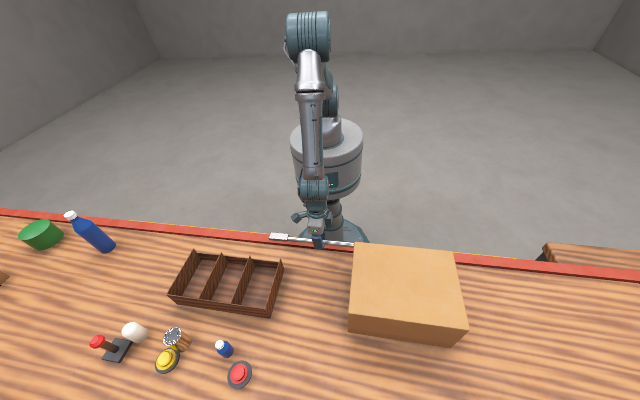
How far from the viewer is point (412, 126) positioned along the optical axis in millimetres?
3135

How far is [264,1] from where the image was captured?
473.1cm

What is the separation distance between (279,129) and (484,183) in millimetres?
2369

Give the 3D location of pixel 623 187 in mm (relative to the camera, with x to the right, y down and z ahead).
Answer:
(2644, -109, 2228)

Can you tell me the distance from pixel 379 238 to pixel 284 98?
2.850 meters

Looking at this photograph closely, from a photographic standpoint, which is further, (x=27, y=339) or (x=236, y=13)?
(x=236, y=13)

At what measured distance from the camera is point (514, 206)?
2161 mm

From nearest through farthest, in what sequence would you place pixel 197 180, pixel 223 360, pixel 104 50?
pixel 223 360, pixel 197 180, pixel 104 50

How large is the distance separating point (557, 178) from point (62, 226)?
359.1cm

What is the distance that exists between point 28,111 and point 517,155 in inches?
247.29

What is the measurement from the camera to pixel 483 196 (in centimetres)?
226.3

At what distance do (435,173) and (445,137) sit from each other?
68.5 centimetres

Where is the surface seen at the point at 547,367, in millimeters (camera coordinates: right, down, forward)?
(618, 455, 695)

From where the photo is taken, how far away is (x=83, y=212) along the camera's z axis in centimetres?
245.8

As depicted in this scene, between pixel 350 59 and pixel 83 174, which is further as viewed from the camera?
pixel 350 59

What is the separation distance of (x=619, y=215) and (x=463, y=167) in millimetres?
1167

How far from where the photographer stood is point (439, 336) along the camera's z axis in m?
0.686

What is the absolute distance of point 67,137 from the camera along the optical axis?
3.520m

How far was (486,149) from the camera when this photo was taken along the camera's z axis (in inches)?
107.26

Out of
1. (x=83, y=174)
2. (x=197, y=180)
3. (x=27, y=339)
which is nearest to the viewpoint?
(x=27, y=339)

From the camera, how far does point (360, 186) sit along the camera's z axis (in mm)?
2456

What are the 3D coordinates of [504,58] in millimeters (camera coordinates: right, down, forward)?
(3221, -2471, 4466)

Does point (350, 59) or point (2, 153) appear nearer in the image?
point (2, 153)
